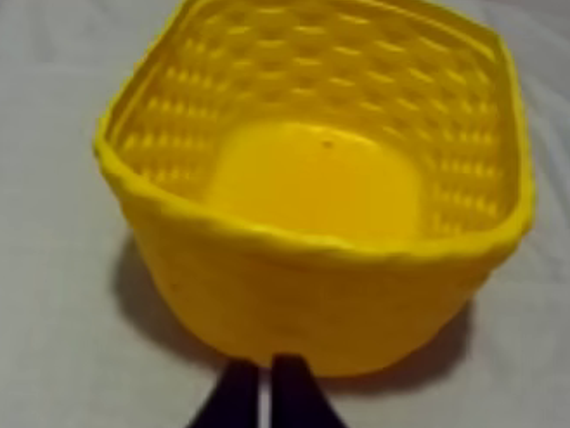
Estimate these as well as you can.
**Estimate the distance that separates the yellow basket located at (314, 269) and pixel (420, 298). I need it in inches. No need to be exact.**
2 in

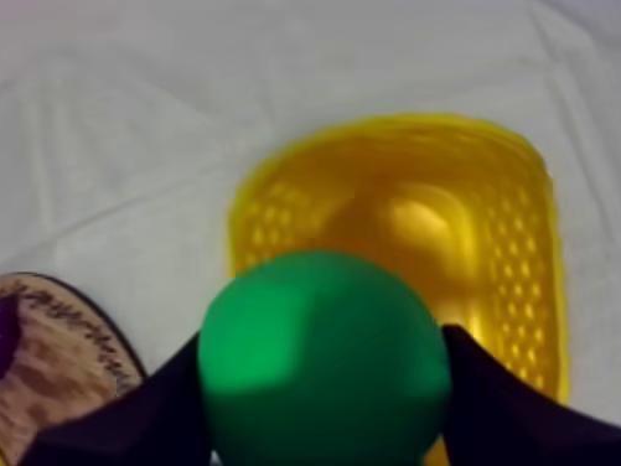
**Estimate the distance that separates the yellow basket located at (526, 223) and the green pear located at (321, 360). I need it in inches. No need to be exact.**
8 in

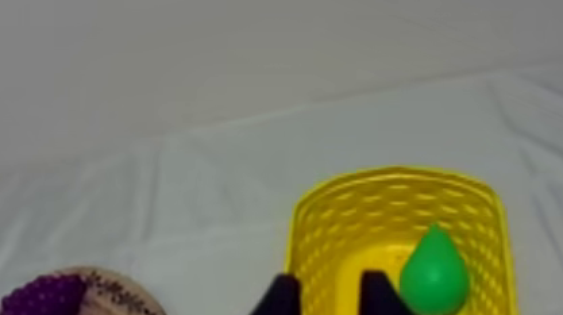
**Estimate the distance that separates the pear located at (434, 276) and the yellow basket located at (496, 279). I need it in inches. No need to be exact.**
2 in

